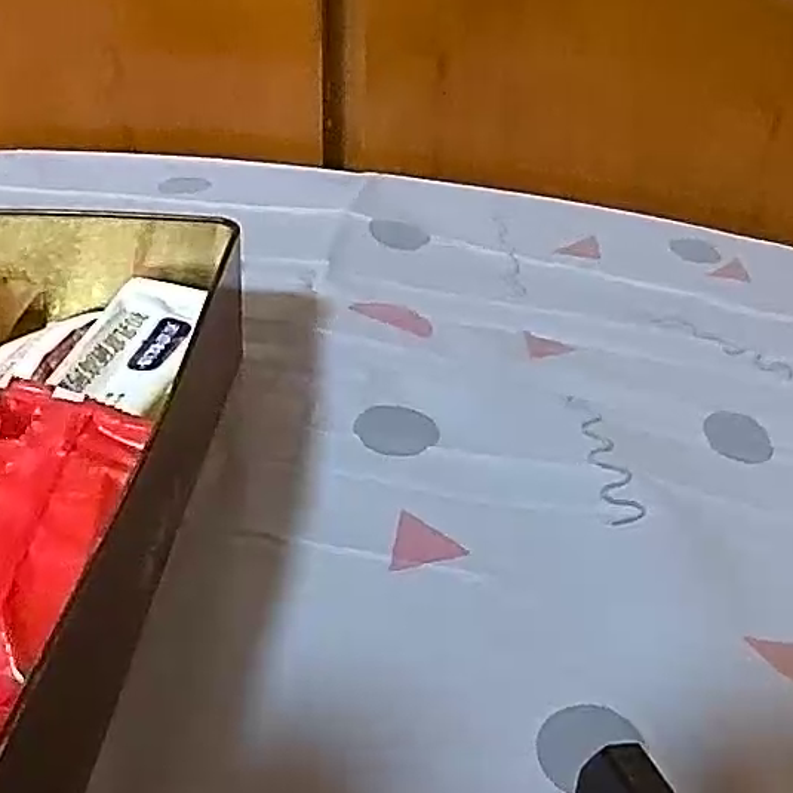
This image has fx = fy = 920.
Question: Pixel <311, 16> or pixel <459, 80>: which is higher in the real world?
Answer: pixel <311, 16>

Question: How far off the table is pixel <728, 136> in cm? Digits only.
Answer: 5.4

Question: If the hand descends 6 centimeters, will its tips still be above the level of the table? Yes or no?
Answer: yes

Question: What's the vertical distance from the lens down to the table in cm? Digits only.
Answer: 19.4

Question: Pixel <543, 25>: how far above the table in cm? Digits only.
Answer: 10.1

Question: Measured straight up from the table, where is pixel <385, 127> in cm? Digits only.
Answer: 2.3

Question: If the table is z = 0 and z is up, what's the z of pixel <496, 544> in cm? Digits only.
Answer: 0.0

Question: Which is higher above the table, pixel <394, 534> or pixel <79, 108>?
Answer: pixel <79, 108>

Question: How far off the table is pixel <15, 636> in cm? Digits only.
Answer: 2.4

